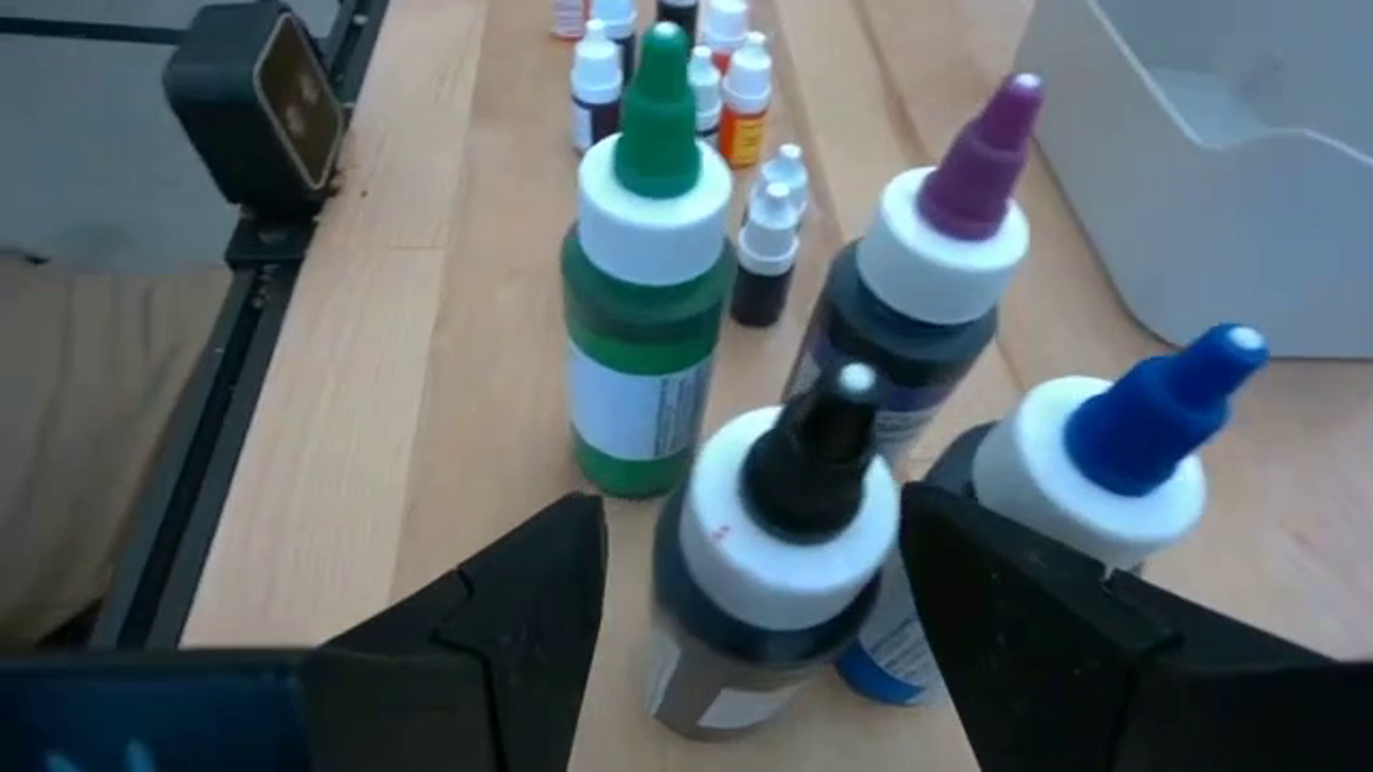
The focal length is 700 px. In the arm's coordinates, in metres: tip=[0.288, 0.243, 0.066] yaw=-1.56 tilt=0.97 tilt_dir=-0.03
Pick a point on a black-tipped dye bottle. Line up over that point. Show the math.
Black-tipped dye bottle: at (777, 562)
Where the gripper would land: (757, 507)
Gap right in the picture ≈ 0.000 m
Gap up in the picture ≈ -0.014 m
Picture right, in the arm's axes = (cos(yaw), sin(yaw)) = (cos(-1.56), sin(-1.56)) = (0.011, -1.000)
Picture up, in the arm's axes = (-sin(yaw), cos(yaw)) = (1.000, 0.011)
Move = gap right × picture right + gap up × picture up = 0.000 × (0.011, -1.000) + (-0.014) × (1.000, 0.011) = (-0.014, 0.000) m
Target = tip + move = (0.288, 0.243) + (-0.014, 0.000) = (0.274, 0.243) m
Distance to move = √((-0.014)² + 0.000²) = 0.014 m
Already lined up (within 0.02 m)? 0.014 < 0.02, so yes
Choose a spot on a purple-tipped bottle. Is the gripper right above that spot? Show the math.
Purple-tipped bottle: at (927, 290)
Where the gripper would land: (757, 507)
Gap right in the picture ≈ 0.029 m
Gap up in the picture ≈ 0.036 m
Picture right, in the arm's axes = (cos(yaw), sin(yaw)) = (cos(-1.56), sin(-1.56)) = (0.011, -1.000)
Picture up, in the arm's axes = (-sin(yaw), cos(yaw)) = (1.000, 0.011)
Move = gap right × picture right + gap up × picture up = 0.029 × (0.011, -1.000) + 0.036 × (1.000, 0.011) = (0.036, -0.029) m
Target = tip + move = (0.288, 0.243) + (0.036, -0.029) = (0.324, 0.214) m
Distance to move = √(0.036² + (-0.029)²) = 0.046 m
Lined up (within 0.02 m)? 0.046 ≥ 0.02, so no
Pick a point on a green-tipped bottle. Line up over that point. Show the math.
Green-tipped bottle: at (646, 303)
Where the gripper would land: (757, 507)
Gap right in the picture ≈ -0.020 m
Gap up in the picture ≈ 0.038 m
Picture right, in the arm's axes = (cos(yaw), sin(yaw)) = (cos(-1.56), sin(-1.56)) = (0.011, -1.000)
Picture up, in the arm's axes = (-sin(yaw), cos(yaw)) = (1.000, 0.011)
Move = gap right × picture right + gap up × picture up = -0.020 × (0.011, -1.000) + 0.038 × (1.000, 0.011) = (0.038, 0.020) m
Target = tip + move = (0.288, 0.243) + (0.038, 0.020) = (0.326, 0.263) m
Distance to move = √(0.038² + 0.020²) = 0.043 m
Already lined up (within 0.02 m)? 0.043 ≥ 0.02, so no
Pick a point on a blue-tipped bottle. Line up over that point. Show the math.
Blue-tipped bottle: at (1105, 483)
Where the gripper would land: (757, 507)
Gap right in the picture ≈ 0.043 m
Gap up in the picture ≈ -0.004 m
Picture right, in the arm's axes = (cos(yaw), sin(yaw)) = (cos(-1.56), sin(-1.56)) = (0.011, -1.000)
Picture up, in the arm's axes = (-sin(yaw), cos(yaw)) = (1.000, 0.011)
Move = gap right × picture right + gap up × picture up = 0.043 × (0.011, -1.000) + (-0.004) × (1.000, 0.011) = (-0.004, -0.043) m
Target = tip + move = (0.288, 0.243) + (-0.004, -0.043) = (0.284, 0.200) m
Distance to move = √((-0.004)² + (-0.043)²) = 0.043 m
Already lined up (within 0.02 m)? 0.043 ≥ 0.02, so no
